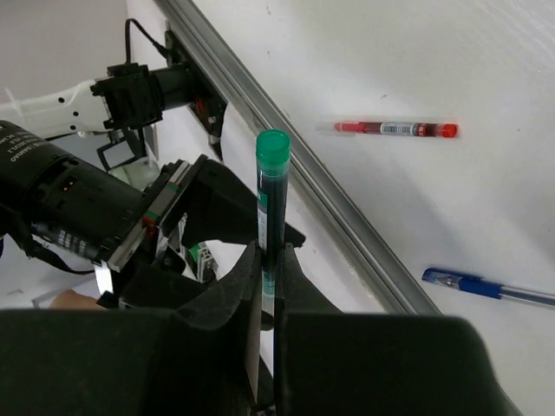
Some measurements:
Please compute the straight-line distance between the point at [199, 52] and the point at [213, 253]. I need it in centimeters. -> 51.9
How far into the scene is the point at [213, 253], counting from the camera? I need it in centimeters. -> 88.5
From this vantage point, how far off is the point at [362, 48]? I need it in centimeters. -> 26.5
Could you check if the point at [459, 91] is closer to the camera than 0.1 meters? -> no
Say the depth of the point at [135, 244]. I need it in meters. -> 0.180
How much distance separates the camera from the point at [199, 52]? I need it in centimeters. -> 51.1
